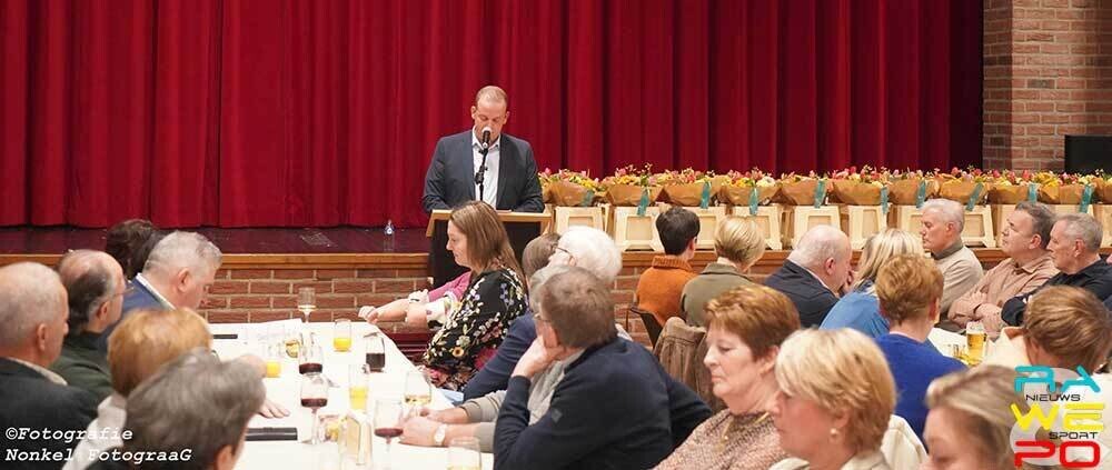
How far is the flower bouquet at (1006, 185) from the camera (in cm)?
1003.1
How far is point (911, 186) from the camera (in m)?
9.961
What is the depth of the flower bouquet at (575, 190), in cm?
928.1
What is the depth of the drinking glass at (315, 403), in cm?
425.4
